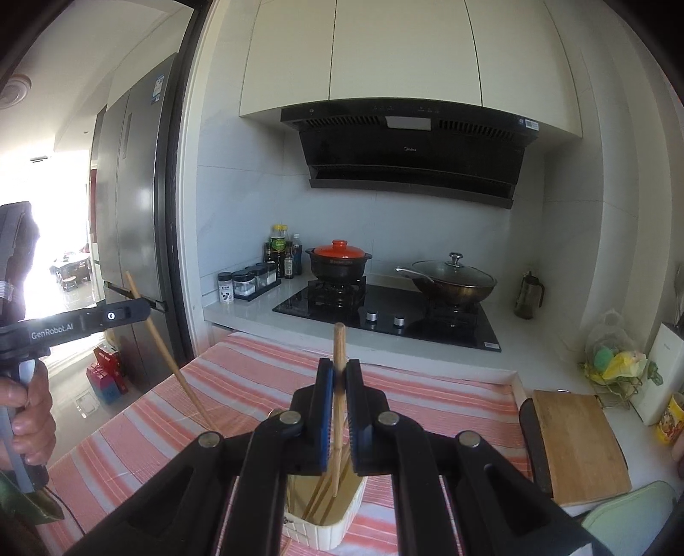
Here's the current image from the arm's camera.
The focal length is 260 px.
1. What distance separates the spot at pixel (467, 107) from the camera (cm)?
Its depth is about 56.8 cm.
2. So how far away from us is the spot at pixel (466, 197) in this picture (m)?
Maybe 0.907 m.
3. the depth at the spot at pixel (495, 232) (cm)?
97.1 cm.
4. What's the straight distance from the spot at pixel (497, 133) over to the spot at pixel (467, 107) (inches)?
6.2 in or so.
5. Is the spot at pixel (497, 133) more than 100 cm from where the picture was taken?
No
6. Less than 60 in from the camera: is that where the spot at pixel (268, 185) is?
Yes
